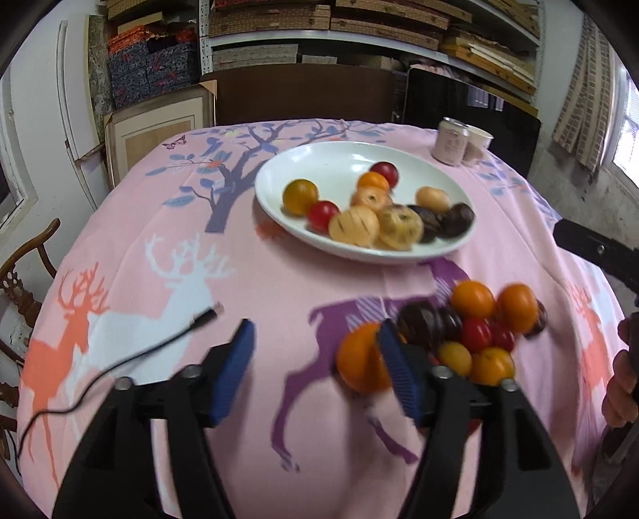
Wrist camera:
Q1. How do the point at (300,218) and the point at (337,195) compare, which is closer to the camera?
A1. The point at (300,218).

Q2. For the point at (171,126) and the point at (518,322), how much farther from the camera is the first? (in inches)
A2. Roughly 28.1 inches.

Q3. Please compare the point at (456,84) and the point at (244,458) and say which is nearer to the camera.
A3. The point at (244,458).

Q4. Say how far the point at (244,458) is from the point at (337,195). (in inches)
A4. Roughly 10.9 inches.

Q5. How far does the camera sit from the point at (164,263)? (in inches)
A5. Roughly 8.0 inches.

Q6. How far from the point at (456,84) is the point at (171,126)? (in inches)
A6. Roughly 52.7 inches.

